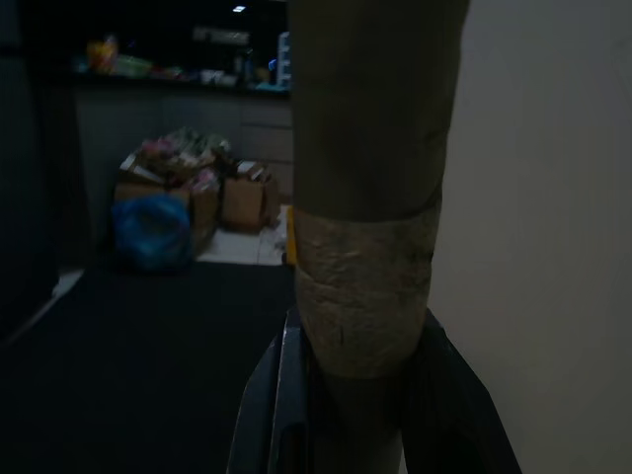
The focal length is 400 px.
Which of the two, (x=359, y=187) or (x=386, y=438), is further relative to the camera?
(x=386, y=438)

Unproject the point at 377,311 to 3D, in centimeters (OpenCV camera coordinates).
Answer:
(1.0, 1.3, 6.8)

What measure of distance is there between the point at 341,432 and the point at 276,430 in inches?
0.92

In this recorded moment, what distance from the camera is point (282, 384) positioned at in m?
0.071

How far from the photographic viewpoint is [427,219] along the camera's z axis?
6.4 centimetres

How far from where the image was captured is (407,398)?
0.261 feet

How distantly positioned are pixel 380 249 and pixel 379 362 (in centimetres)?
2.3

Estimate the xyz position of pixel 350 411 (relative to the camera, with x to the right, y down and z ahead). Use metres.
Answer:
(0.007, 0.034, 0.079)

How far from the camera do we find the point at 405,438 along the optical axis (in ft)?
0.257

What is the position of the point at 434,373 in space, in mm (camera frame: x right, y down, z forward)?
(21, 25, 72)

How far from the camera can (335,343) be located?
72mm

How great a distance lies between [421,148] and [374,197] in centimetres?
1.0

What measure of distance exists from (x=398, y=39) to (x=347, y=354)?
0.054 metres

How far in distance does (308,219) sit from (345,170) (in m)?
0.010

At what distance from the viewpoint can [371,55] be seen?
0.064 metres

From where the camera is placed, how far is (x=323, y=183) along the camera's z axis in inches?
2.43

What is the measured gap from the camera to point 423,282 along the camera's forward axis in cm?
6.9

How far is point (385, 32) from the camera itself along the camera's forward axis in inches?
2.52

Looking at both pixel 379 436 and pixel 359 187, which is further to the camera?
pixel 379 436
